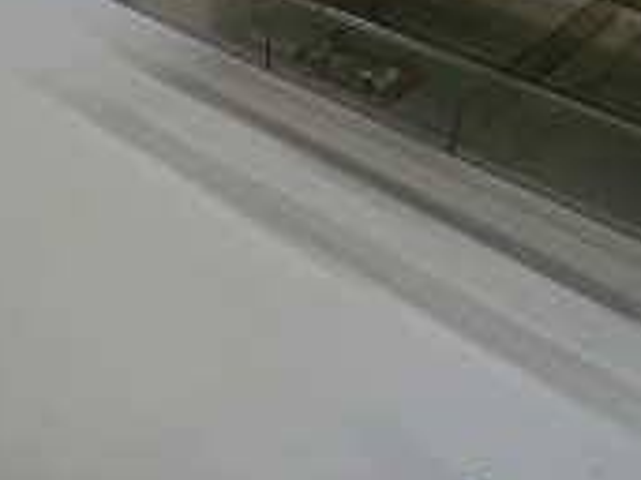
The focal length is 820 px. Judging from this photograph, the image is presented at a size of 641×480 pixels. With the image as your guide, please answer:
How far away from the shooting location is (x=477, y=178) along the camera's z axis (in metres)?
0.304

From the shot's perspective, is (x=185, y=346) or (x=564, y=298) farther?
(x=564, y=298)

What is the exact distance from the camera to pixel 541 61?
0.276 meters

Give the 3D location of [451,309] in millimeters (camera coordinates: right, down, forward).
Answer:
(38, 20, 244)

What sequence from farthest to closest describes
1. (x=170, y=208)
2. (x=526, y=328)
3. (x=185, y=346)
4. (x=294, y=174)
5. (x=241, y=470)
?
(x=294, y=174)
(x=170, y=208)
(x=526, y=328)
(x=185, y=346)
(x=241, y=470)

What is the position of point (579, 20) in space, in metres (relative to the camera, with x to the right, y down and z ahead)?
(0.086, -0.074, 0.283)

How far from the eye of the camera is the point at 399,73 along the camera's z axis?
0.244m

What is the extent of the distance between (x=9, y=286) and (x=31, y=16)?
19.1 centimetres

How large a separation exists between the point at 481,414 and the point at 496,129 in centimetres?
7.9

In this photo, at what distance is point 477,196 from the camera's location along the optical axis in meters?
0.294

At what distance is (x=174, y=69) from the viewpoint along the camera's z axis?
0.341 m

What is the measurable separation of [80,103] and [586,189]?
0.188 metres

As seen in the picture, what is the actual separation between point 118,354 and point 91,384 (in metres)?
0.012

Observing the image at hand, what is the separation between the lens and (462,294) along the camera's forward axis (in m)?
0.250

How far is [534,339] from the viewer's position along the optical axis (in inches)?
9.39

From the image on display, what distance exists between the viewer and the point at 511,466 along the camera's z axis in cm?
20.2

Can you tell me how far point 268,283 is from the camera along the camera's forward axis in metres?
0.241

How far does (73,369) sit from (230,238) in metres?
0.071

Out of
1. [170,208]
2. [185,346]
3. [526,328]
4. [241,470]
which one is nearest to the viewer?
[241,470]

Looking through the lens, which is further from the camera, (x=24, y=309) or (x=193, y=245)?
(x=193, y=245)

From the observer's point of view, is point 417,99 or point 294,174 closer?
point 417,99

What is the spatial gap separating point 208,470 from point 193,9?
0.546ft

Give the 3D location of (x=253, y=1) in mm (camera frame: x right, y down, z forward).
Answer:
(-22, -78, 265)
